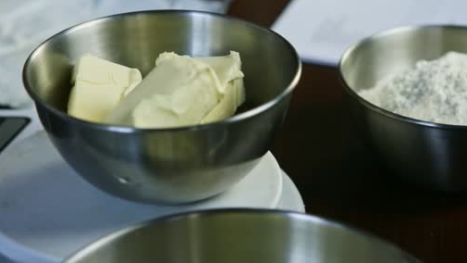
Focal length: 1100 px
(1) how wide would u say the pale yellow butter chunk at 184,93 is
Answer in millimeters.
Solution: 44 millimeters
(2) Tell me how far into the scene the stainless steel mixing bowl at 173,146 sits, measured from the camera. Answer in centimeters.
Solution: 61.6 centimeters
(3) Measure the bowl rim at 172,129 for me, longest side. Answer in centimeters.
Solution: 16.0 centimeters
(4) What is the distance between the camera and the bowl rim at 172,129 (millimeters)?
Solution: 609 millimeters
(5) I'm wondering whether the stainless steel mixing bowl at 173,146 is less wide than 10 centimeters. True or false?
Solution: false
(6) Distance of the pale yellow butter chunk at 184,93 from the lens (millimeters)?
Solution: 653 millimeters
